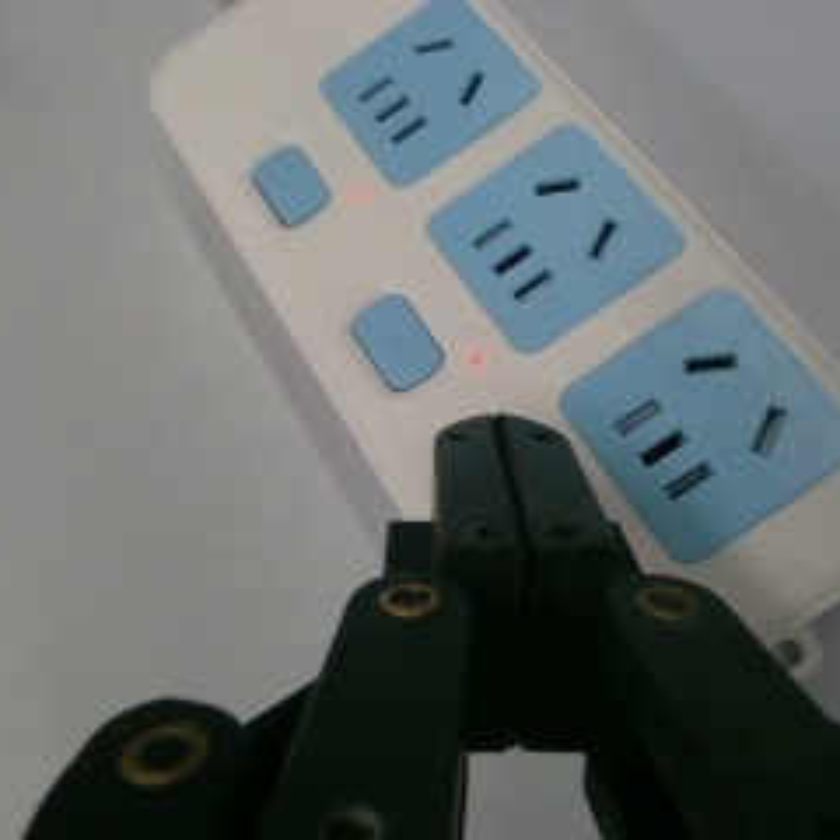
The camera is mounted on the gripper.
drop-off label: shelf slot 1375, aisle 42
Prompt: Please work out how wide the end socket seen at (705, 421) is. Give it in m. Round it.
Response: 0.03

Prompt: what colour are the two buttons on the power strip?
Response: light blue

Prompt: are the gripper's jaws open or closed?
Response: the gripper's jaws are closed together.

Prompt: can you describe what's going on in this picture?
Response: a black gripper is reaching in from the bottom of the view towards a white power strip lying at an angle on a plain pale grey surface. the strip has three blue socket panels, two blue buttons and two small red lights.

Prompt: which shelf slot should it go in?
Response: it should go in shelf slot 1375.

